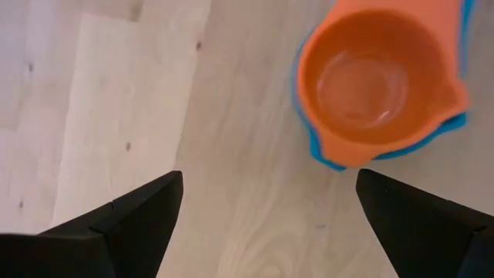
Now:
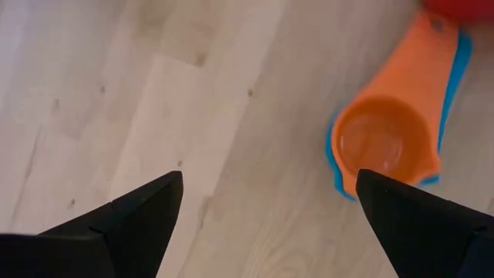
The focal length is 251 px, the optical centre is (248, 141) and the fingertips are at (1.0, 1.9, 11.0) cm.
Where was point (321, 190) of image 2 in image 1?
[300, 161]
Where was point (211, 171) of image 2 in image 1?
[165, 152]
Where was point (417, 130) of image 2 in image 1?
[424, 50]
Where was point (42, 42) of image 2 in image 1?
out of view
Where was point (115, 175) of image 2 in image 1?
[60, 169]
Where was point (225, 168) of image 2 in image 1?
[181, 146]
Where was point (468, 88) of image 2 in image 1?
out of view
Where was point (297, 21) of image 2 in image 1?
out of view
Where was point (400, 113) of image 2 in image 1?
[396, 30]
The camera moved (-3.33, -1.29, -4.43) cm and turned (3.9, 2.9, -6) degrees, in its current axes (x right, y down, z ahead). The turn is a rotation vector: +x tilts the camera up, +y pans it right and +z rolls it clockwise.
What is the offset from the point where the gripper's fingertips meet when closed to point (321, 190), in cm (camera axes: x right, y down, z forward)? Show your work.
Match in image 1: (300, 161)
Lens distortion: small
With the camera's turn undone = (300, 161) rotated by (-3.9, -2.9, 6) degrees = (284, 183)
Disparity in x = 284 - 321 = -37 px
Pixels from centre = 284 - 248 = 36 px
Depth = (focal length × move right - pixels from centre × move ahead) / disparity = (251 × (-3.33) - 36 × (-4.43)) / (-37) = (-835.83 - (-159.48)) / (-37) = -676.35 / (-37) = 18.3 cm
Right of the camera = (x - centre x) × depth / focal length = (321 - 248) × 18.3 / 251 = 5.3 cm
Down from the camera = (y - centre y) × depth / focal length = (190 - 141) × 18.3 / 251 = 3.6 cm
Offset = (right, down, depth) - fingertips = (5.3, 3.6, 18.3) - (1.0, 1.9, 11.0) = (4.3, 1.7, 7.3) cm
If I closed now, would that point be between the fingertips? no
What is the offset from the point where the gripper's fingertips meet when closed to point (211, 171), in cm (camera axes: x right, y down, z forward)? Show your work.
Match in image 1: (165, 152)
Lens distortion: small
With the camera's turn undone = (165, 152) rotated by (-3.9, -2.9, 6) degrees = (149, 160)
Disparity in x = 149 - 211 = -62 px
Pixels from centre = 149 - 248 = -99 px
Depth = (focal length × move right - pixels from centre × move ahead) / disparity = (251 × (-3.33) - (-99) × (-4.43)) / (-62) = (-835.83 - 438.57) / (-62) = -1274.4 / (-62) = 20.6 cm
Right of the camera = (x - centre x) × depth / focal length = (211 - 248) × 20.6 / 251 = -3.0 cm
Down from the camera = (y - centre y) × depth / focal length = (171 - 141) × 20.6 / 251 = 2.5 cm
Offset = (right, down, depth) - fingertips = (-3.0, 2.5, 20.6) - (1.0, 1.9, 11.0) = (-4.0, 0.6, 9.6) cm
If I closed now, would that point be between the fingertips? no
